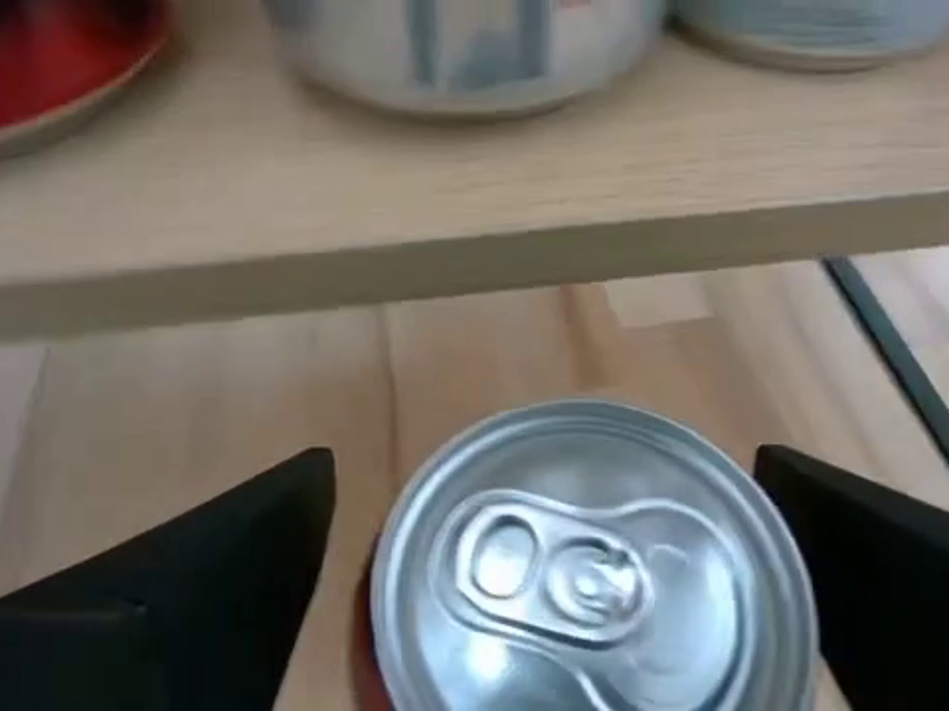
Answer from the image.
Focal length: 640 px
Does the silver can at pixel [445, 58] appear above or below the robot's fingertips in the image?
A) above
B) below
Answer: A
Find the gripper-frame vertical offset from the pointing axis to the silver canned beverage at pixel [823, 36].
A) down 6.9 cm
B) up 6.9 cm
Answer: B
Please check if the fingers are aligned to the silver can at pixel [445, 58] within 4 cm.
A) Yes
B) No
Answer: B
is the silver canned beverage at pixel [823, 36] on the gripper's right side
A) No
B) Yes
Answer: B
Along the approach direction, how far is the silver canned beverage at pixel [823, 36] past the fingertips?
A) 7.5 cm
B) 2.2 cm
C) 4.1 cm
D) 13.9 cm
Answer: B
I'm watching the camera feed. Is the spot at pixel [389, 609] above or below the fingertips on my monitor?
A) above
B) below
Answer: B
